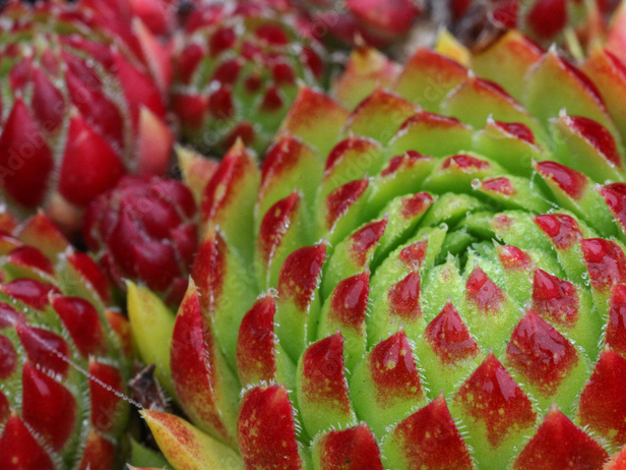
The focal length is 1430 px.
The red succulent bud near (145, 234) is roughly 1 cm across.
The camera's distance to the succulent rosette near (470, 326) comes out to 10 cm.
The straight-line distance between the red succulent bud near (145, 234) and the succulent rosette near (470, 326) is 3 cm.
